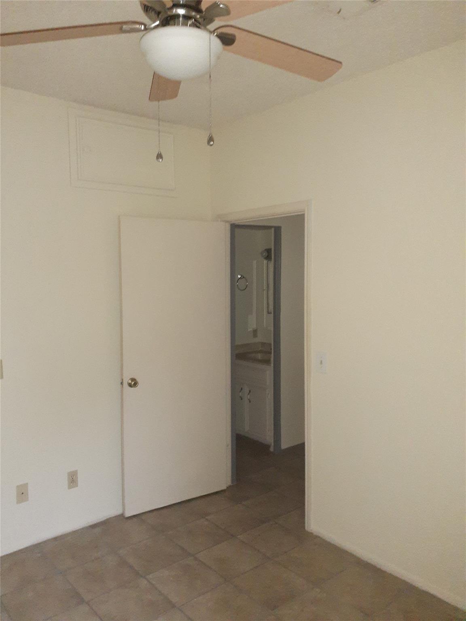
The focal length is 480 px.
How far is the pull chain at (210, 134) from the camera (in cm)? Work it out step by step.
Endpoints: (210, 32), (210, 147)
Real span: about 34.8 cm
Span in pixels = 147 - 32 = 115 px
Distance from the camera = focal length * real span / span in pixels = 480 * 34.8 / 115 = 145.3 cm
